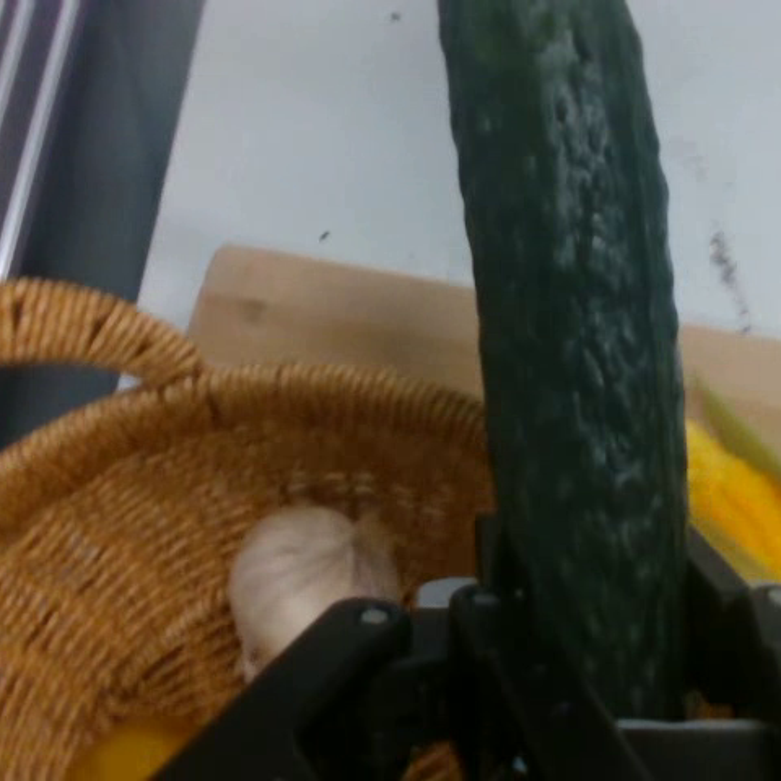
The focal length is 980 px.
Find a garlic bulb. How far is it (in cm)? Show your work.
Pixel: (305, 560)
Edge pixels: (233, 611), (383, 529)
Span in the image = √((383 - 233)² + (611 - 529)²) = 171 px
True span ≈ 4.6 cm
Depth = focal length · true span / span in the image = 980 · 4.6 / 171 = 26.4 cm
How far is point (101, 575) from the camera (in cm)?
28.7
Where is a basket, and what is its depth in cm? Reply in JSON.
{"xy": [67, 576], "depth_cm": 28.5}
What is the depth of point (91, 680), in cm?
29.0
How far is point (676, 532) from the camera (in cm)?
14.7
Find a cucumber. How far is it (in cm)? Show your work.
Pixel: (562, 183)
Edge pixels: (483, 367), (675, 344)
Span in the image = √((675 - 483)² + (367 - 344)²) = 193 px
True span ≈ 2.9 cm
Depth = focal length · true span / span in the image = 980 · 2.9 / 193 = 14.7 cm
